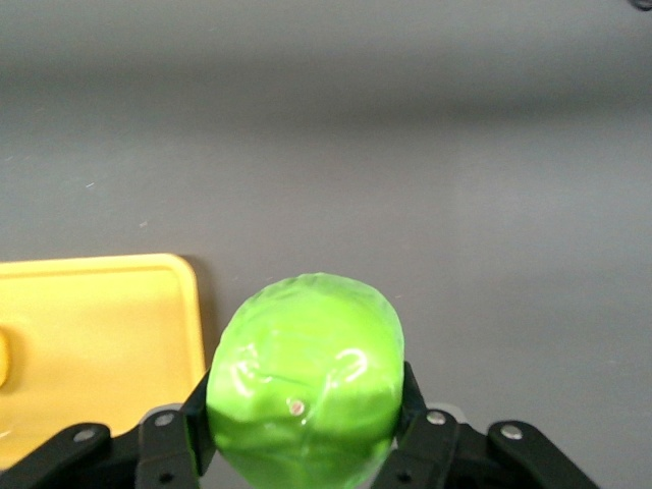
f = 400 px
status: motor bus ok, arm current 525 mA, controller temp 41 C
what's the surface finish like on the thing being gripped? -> It's shiny and slightly wrinkled, with bright glare spots.
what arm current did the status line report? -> 525 mA
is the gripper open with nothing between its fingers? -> No, it's holding a rounded object.
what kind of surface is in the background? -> plain smooth grey surface
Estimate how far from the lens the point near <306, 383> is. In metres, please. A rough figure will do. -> 0.12
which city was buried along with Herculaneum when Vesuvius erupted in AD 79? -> Pompeii
